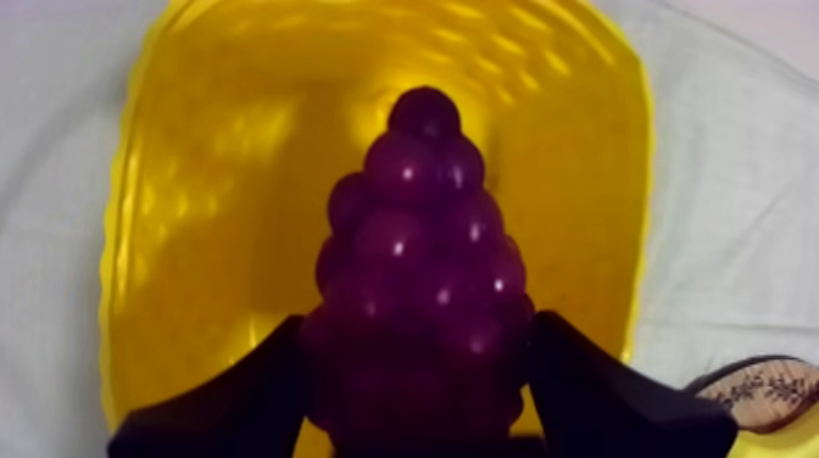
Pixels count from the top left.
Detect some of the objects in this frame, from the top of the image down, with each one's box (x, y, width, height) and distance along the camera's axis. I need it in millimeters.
yellow object: [100, 0, 552, 428], 227 mm
brown wooden brush: [686, 356, 133, 78], 263 mm

